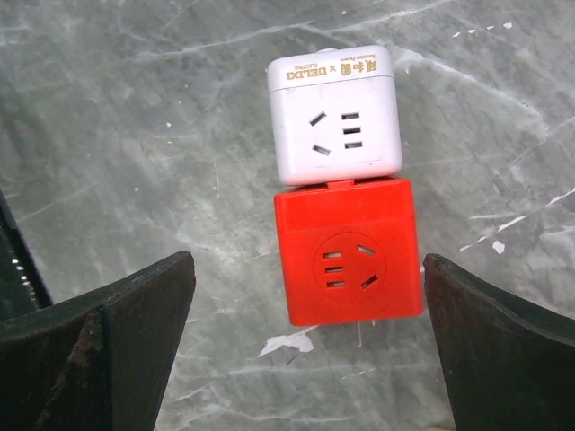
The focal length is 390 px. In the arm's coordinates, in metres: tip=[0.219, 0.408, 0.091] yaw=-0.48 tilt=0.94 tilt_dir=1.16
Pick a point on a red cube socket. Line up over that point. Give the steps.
Red cube socket: pixel (345, 220)
Spot straight below the gripper: (313, 260)
Offset right in the image ≈ 0.014 m
Offset up in the image ≈ 0.016 m
Image right, in the arm's axes = (cos(yaw), sin(yaw)) = (cos(-0.48), sin(-0.48)) = (0.887, -0.462)
Image up, in the arm's axes = (-sin(yaw), cos(yaw)) = (0.462, 0.887)
Move = offset right * image right + offset up * image up = 0.014 * (0.887, -0.462) + 0.016 * (0.462, 0.887) = (0.020, 0.008) m
New position = tip + move = (0.219, 0.408) + (0.020, 0.008) = (0.239, 0.416) m
Distance to move = sqrt(0.020^2 + 0.008^2) = 0.022 m
Lined up before moving (within 0.02 m)? 0.022 >= 0.02, so no
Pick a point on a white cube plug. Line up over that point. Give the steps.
White cube plug: pixel (330, 84)
Spot straight below the gripper: (313, 260)
Offset right in the image ≈ 0.008 m
Offset up in the image ≈ 0.076 m
Image right, in the arm's axes = (cos(yaw), sin(yaw)) = (cos(-0.48), sin(-0.48)) = (0.887, -0.462)
Image up, in the arm's axes = (-sin(yaw), cos(yaw)) = (0.462, 0.887)
Move = offset right * image right + offset up * image up = 0.008 * (0.887, -0.462) + 0.076 * (0.462, 0.887) = (0.042, 0.064) m
New position = tip + move = (0.219, 0.408) + (0.042, 0.064) = (0.261, 0.472) m
Distance to move = sqrt(0.042^2 + 0.064^2) = 0.077 m
Lined up before moving (within 0.02 m)? 0.077 >= 0.02, so no
